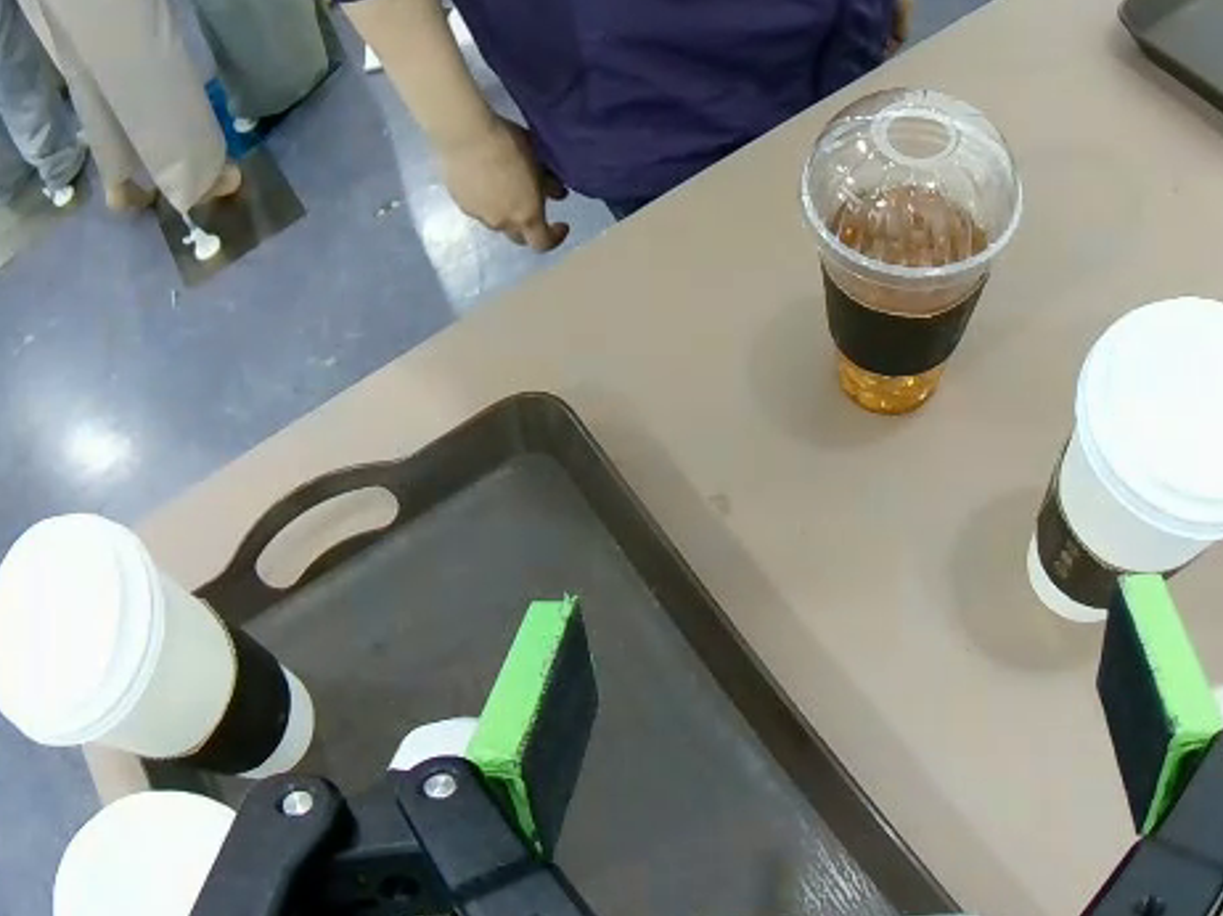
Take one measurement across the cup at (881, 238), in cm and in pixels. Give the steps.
Real span ≈ 8.3 cm
Endpoints: (802, 199), (980, 288)
Span in the image = √((980 − 802)² + (288 − 199)²) = 199 px
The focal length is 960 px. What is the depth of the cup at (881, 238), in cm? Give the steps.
Depth = focal length × real span / span in the image = 960 × 8.3 / 199 = 40.0 cm
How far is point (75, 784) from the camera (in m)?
1.24
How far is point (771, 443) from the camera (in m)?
0.49
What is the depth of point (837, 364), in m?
0.48
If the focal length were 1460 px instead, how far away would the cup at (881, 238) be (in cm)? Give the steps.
Depth = focal length × real span / span in the image = 1460 × 8.3 / 199 = 60.9 cm
